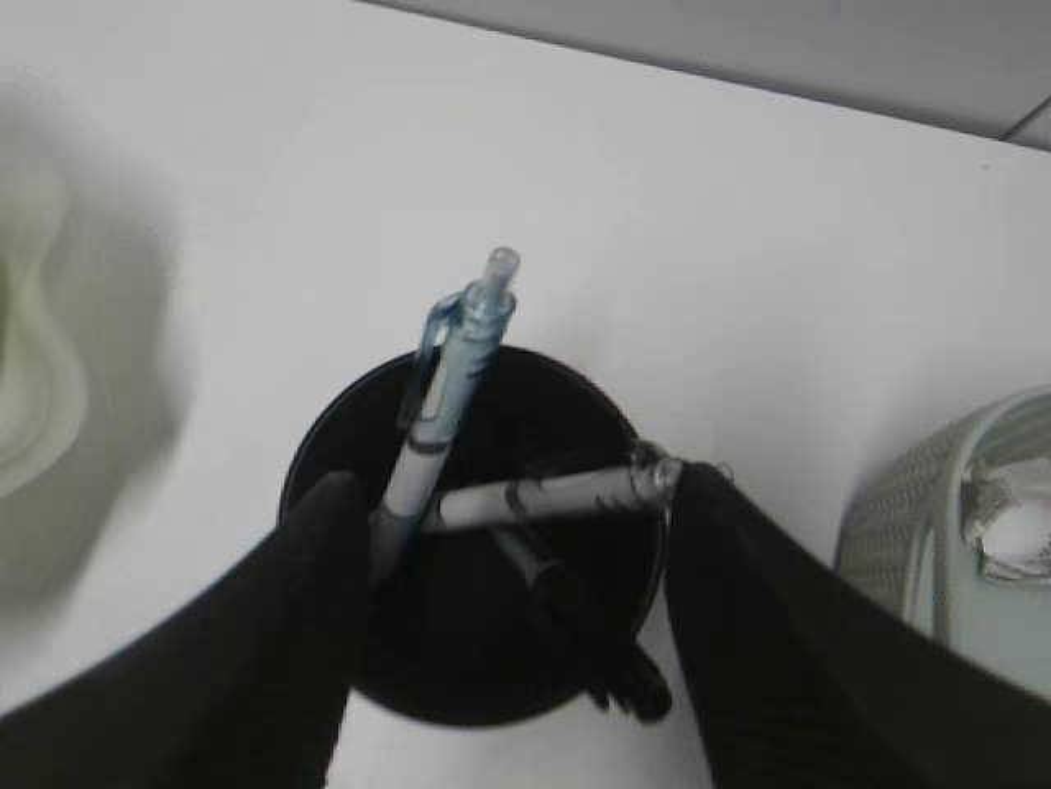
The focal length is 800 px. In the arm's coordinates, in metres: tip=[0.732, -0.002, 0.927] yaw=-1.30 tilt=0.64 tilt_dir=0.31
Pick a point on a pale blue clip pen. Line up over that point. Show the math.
Pale blue clip pen: pixel (444, 410)
Where the gripper would land: (526, 534)
Gap right in the image ≈ -0.018 m
Gap up in the image ≈ 0.027 m
Image right, in the arm's axes = (cos(yaw), sin(yaw)) = (cos(-1.30), sin(-1.30)) = (0.267, -0.964)
Image up, in the arm's axes = (-sin(yaw), cos(yaw)) = (0.964, 0.267)
Move = gap right · image right + gap up · image up = -0.018 · (0.267, -0.964) + 0.027 · (0.964, 0.267) = (0.021, 0.025) m
Goal = tip + move = (0.732, -0.002) + (0.021, 0.025) = (0.753, 0.023) m
Distance to move = √(0.021² + 0.025²) = 0.033 m
Already lined up (within 0.02 m)? 0.033 ≥ 0.02, so no
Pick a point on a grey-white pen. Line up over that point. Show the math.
Grey-white pen: pixel (550, 495)
Where the gripper would land: (526, 534)
Gap right in the image ≈ 0.007 m
Gap up in the image ≈ 0.009 m
Image right, in the arm's axes = (cos(yaw), sin(yaw)) = (cos(-1.30), sin(-1.30)) = (0.267, -0.964)
Image up, in the arm's axes = (-sin(yaw), cos(yaw)) = (0.964, 0.267)
Move = gap right · image right + gap up · image up = 0.007 · (0.267, -0.964) + 0.009 · (0.964, 0.267) = (0.011, -0.004) m
Goal = tip + move = (0.732, -0.002) + (0.011, -0.004) = (0.743, -0.006) m
Distance to move = √(0.011² + (-0.004)²) = 0.012 m
Already lined up (within 0.02 m)? 0.012 < 0.02, so yes
